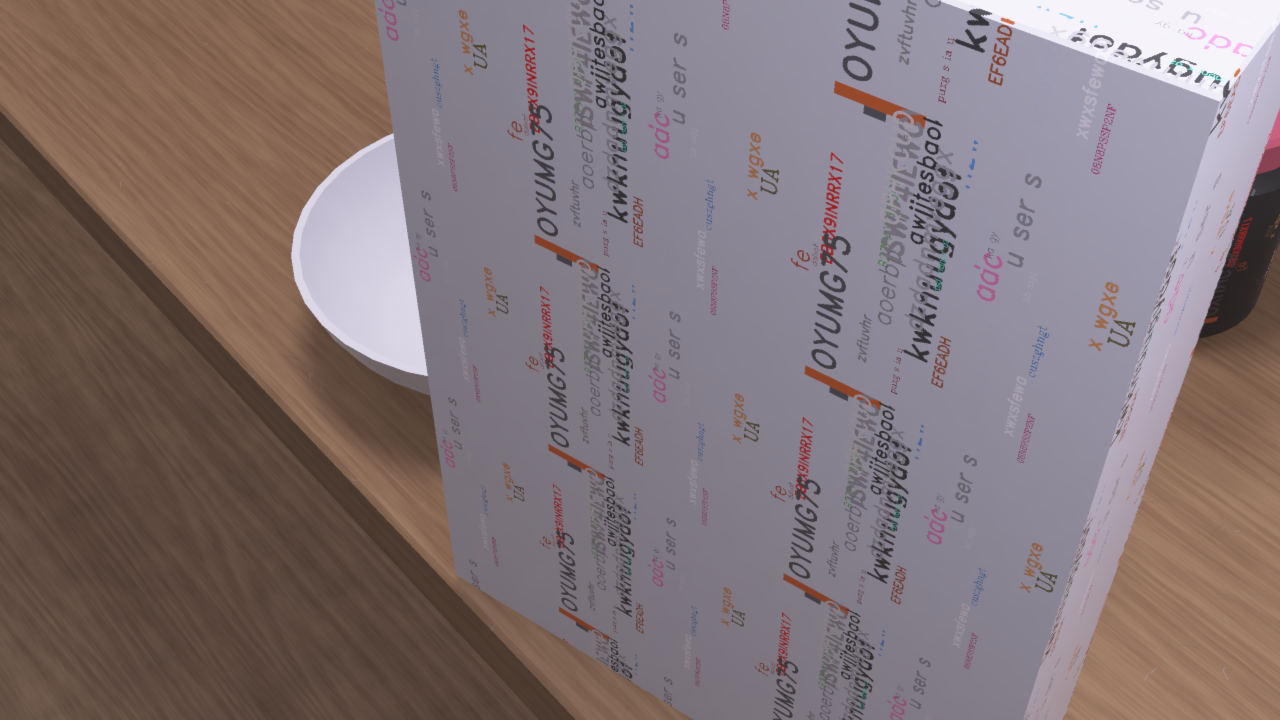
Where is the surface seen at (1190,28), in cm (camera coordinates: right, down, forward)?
(9.5, -5.8, 27.4)

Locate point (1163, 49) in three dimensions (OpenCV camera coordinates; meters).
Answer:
(0.089, -0.053, 0.269)

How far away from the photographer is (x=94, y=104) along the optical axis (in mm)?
731

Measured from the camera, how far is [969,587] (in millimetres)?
377

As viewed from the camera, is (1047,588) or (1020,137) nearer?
(1020,137)

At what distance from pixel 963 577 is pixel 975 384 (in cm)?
6.3

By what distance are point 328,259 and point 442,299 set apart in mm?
182

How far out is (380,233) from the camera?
635 mm

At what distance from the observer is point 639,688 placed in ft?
1.673

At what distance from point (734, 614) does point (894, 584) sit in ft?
0.221

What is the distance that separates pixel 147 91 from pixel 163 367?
1183 mm

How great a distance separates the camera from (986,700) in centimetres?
40.0

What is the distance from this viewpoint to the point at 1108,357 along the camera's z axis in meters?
0.308

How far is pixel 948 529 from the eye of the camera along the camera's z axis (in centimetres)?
36.8

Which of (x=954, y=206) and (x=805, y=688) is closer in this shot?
(x=954, y=206)

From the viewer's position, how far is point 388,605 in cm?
162.5

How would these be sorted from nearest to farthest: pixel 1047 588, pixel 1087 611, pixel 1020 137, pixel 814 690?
pixel 1020 137
pixel 1047 588
pixel 1087 611
pixel 814 690

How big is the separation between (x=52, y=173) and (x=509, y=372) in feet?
1.186

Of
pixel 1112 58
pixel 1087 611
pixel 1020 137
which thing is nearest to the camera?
pixel 1112 58

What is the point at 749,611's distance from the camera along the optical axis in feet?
1.450

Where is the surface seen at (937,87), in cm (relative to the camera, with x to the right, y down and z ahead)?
(5.5, -5.1, 29.3)

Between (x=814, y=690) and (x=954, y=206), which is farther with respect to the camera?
(x=814, y=690)

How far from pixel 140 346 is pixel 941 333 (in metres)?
1.693
